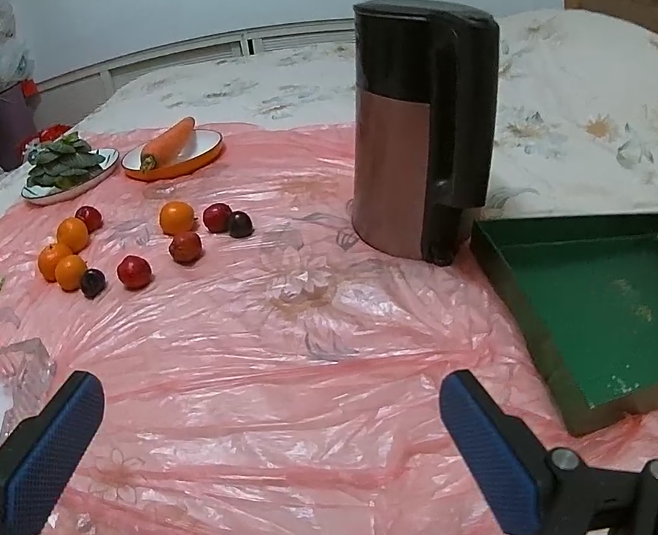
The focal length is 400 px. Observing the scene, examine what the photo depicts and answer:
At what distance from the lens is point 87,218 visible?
0.433 meters

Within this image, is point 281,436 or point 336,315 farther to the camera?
point 336,315

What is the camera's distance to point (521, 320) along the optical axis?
0.274 m

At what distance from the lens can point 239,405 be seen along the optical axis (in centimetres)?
23.4

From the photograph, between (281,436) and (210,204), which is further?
(210,204)

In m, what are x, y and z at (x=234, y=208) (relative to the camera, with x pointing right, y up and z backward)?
(-0.109, 0.069, -0.454)

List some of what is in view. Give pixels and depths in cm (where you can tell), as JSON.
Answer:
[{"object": "pink plastic sheet", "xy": [256, 340], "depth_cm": 28.7}, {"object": "green box tray", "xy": [615, 314]}, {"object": "carrot", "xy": [171, 144], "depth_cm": 57.1}, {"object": "kettle", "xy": [420, 125], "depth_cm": 31.3}]

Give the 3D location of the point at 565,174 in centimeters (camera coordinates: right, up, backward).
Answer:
(34.2, 12.6, -48.9)

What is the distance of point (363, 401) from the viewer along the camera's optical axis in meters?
0.233

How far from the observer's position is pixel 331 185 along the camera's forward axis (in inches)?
19.33

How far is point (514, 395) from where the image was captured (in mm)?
227

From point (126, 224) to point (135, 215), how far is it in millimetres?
23

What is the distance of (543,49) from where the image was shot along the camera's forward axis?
809 mm

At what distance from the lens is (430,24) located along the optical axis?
0.834 feet

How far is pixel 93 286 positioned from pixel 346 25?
1936mm

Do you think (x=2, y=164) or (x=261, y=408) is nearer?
(x=261, y=408)

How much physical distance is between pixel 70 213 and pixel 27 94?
202.2 cm
